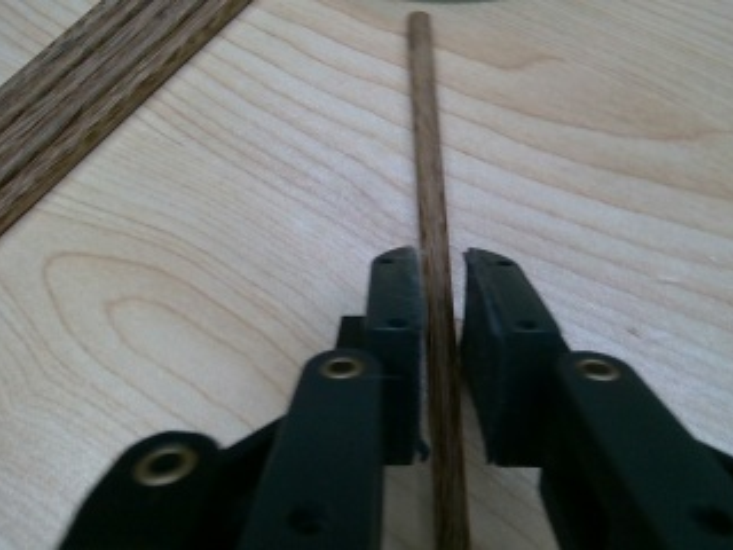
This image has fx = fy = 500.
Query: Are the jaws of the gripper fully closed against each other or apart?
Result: The jaws of the gripper are apart, with a gap between them.
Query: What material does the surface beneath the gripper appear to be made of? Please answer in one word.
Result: Wood
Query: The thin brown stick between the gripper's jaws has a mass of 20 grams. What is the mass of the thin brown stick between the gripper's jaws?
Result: 20 grams
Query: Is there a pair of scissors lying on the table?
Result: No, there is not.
Query: Estimate the camera's range to the single chopstick at [434, 241]. Tell me briefly.
Result: The depth is 11.7cm.
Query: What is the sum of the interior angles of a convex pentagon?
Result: The interior angles of a convex pentagon sum to 540 degrees.
